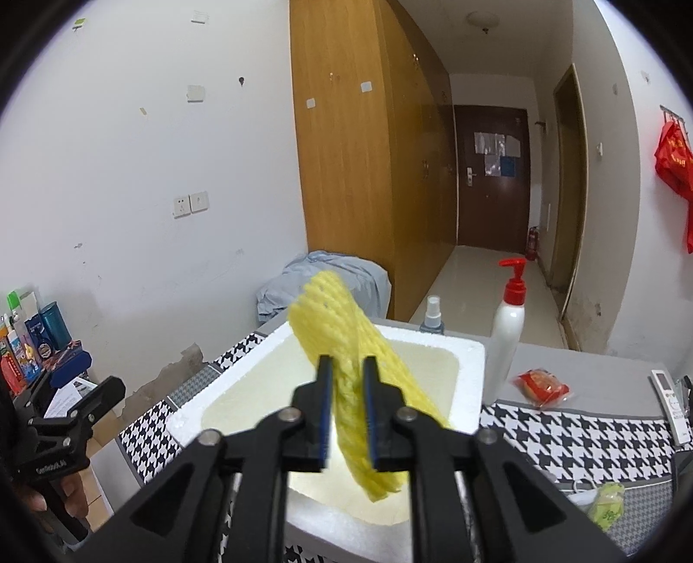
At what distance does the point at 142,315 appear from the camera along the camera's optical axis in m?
0.84

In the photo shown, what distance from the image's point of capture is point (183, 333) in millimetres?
1030

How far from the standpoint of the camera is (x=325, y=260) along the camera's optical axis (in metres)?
1.57

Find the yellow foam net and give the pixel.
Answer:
(347,347)

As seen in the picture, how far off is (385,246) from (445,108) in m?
2.28

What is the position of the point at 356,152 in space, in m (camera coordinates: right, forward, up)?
(0.052, 1.270, 0.759)

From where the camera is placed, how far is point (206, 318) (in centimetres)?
113.1

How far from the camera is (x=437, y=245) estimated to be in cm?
242.3

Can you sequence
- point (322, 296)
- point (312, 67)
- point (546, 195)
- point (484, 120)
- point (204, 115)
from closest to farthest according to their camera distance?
point (322, 296), point (204, 115), point (312, 67), point (546, 195), point (484, 120)

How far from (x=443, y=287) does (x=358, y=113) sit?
1725mm

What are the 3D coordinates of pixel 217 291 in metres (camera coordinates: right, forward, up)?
(-0.620, 1.168, 0.015)

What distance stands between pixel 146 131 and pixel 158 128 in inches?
2.35

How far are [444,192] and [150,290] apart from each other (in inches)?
103.80

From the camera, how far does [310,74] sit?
1155mm

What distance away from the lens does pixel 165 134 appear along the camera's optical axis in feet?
2.46

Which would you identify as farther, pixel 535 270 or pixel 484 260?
pixel 484 260

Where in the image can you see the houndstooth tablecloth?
[572, 438]

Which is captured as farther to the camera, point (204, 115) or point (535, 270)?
point (535, 270)

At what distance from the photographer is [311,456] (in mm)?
65

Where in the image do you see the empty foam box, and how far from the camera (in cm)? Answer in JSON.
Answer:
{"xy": [470, 347], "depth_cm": 19.1}
